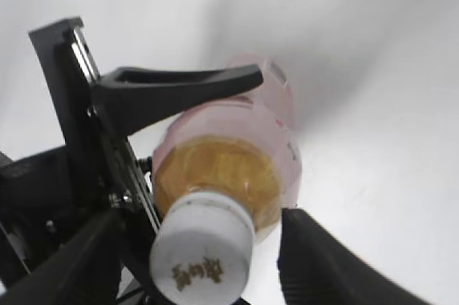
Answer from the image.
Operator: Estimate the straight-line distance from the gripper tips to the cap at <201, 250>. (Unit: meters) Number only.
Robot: 0.019
